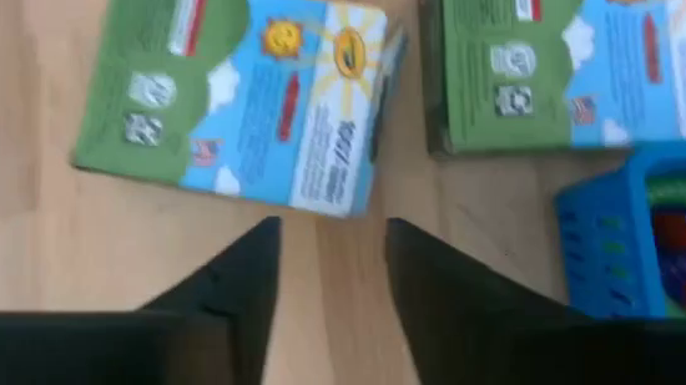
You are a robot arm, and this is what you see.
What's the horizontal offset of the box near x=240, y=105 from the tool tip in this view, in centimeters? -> 3.1 centimeters left
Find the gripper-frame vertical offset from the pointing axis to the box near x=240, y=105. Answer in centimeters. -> 2.6 centimeters up
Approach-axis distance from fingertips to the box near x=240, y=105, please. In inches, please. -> 1.5 inches
